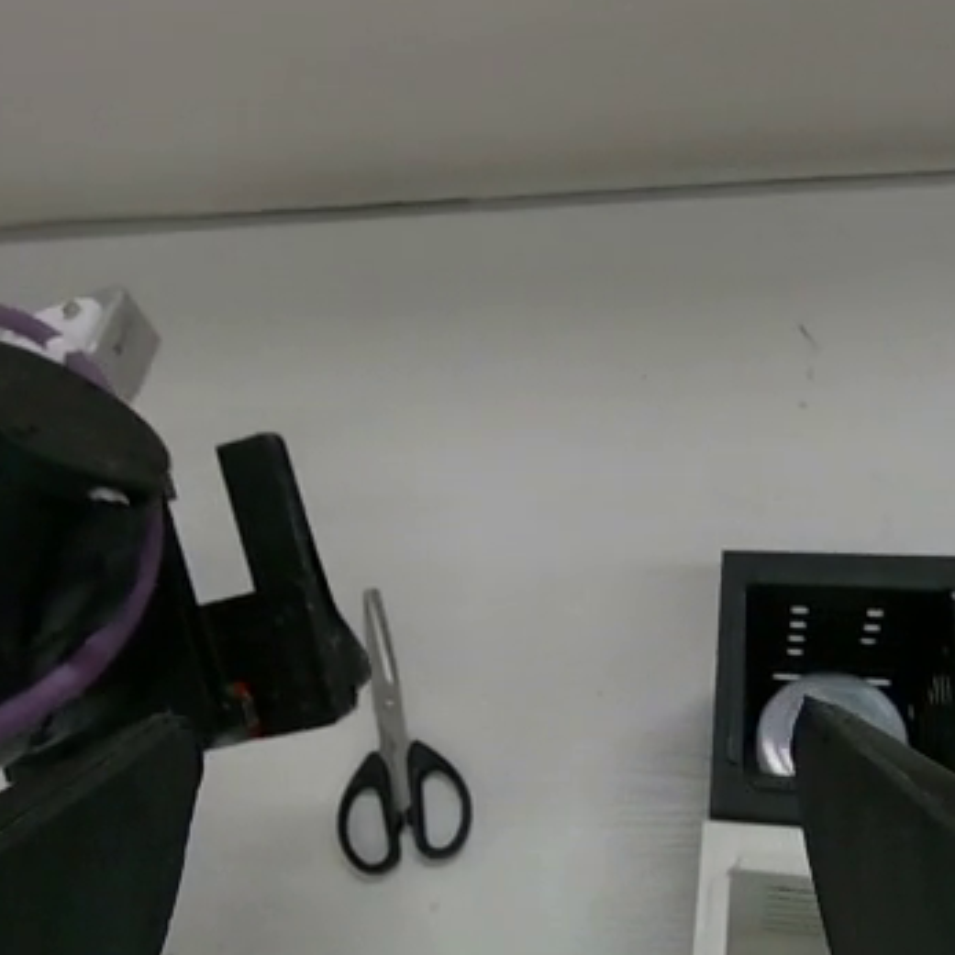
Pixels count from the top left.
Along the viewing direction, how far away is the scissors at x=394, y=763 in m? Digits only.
0.537

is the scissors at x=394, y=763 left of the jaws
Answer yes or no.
yes

